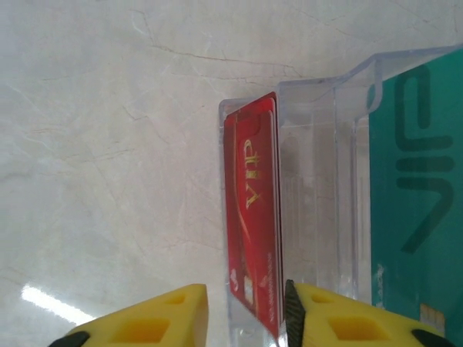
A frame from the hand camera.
**Question:** Toward the teal card at (431, 208): must the red card at (253, 215) shift left or right in the frame?
**Answer:** Right.

**Question:** Gripper should close in on the teal card at (431, 208). Down or up in the image?
**Answer:** Up.

**Question:** Compared with the teal card at (431, 208), is the red card at (253, 215) closer to the camera or farther from it?
**Answer:** Farther.

